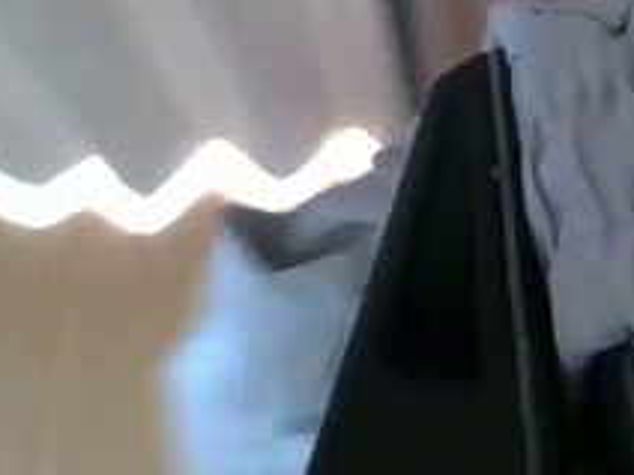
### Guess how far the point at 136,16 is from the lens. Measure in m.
1.05 meters from the camera.

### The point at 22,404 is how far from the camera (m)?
Approximately 1.33 meters.

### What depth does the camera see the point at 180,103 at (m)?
The depth is 1.23 meters.

